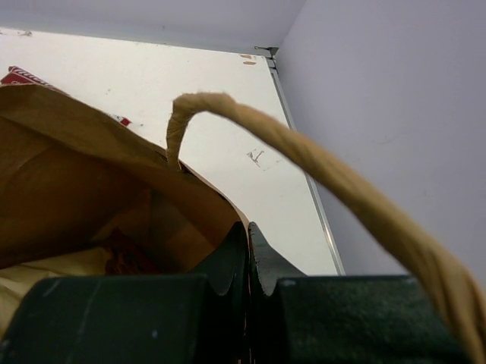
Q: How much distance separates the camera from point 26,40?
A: Estimated at 0.482m.
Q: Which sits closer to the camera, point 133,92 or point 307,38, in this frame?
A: Point 133,92 is closer to the camera.
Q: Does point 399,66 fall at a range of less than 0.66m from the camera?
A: Yes
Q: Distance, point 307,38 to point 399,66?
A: About 0.250m apart.
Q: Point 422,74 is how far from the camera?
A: It's roughly 0.405m from the lens.
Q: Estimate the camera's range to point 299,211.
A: The camera is 0.536m from point 299,211.
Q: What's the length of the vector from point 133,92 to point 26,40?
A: About 0.183m.
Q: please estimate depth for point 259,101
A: 0.612m or so.
